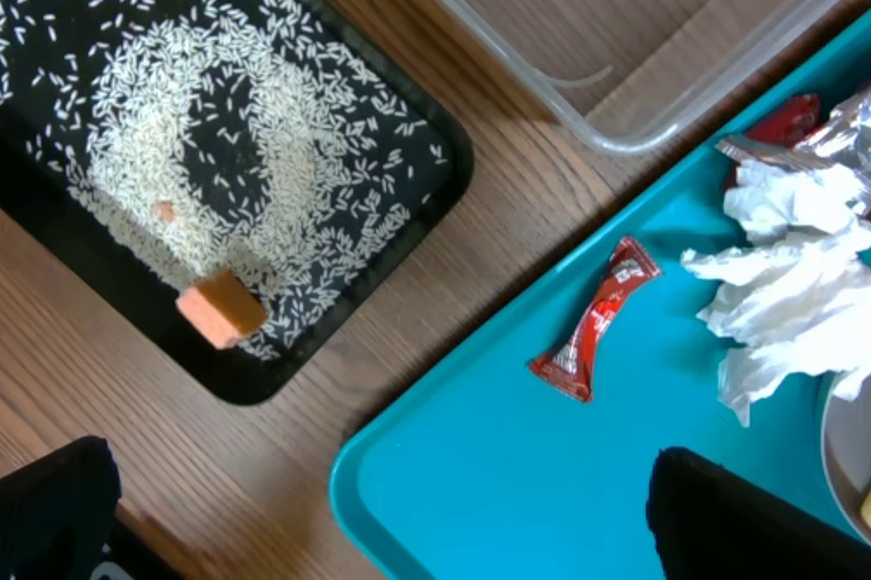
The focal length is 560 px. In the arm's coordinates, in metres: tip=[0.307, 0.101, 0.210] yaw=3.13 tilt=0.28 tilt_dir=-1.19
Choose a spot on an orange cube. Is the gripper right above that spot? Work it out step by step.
Orange cube: at (219, 305)
Going straight down, the gripper lands at: (425, 253)
Gap right in the picture: about -0.104 m
Gap up in the picture: about -0.024 m
Picture right, in the arm's axes = (cos(yaw), sin(yaw)) = (cos(3.13), sin(3.13)) = (-1.000, 0.012)
Picture up, in the arm's axes = (-sin(yaw), cos(yaw)) = (-0.012, -1.000)
Move = gap right * picture right + gap up * picture up = -0.104 * (-1.000, 0.012) + (-0.024) * (-0.012, -1.000) = (0.104, 0.023) m
Goal = tip + move = (0.307, 0.101) + (0.104, 0.023) = (0.411, 0.124) m
Length of the move = sqrt(0.104^2 + 0.023^2) = 0.107 m
Lined up (within 0.02 m)? 0.107 >= 0.02, so no
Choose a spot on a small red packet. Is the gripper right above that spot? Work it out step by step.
Small red packet: at (565, 366)
Going straight down, the gripper lands at: (425, 253)
Gap right in the picture: about 0.074 m
Gap up in the picture: about -0.052 m
Picture right, in the arm's axes = (cos(yaw), sin(yaw)) = (cos(3.13), sin(3.13)) = (-1.000, 0.012)
Picture up, in the arm's axes = (-sin(yaw), cos(yaw)) = (-0.012, -1.000)
Move = gap right * picture right + gap up * picture up = 0.074 * (-1.000, 0.012) + (-0.052) * (-0.012, -1.000) = (-0.073, 0.053) m
Goal = tip + move = (0.307, 0.101) + (-0.073, 0.053) = (0.234, 0.154) m
Length of the move = sqrt((-0.073)^2 + 0.053^2) = 0.090 m
Lined up (within 0.02 m)? 0.090 >= 0.02, so no
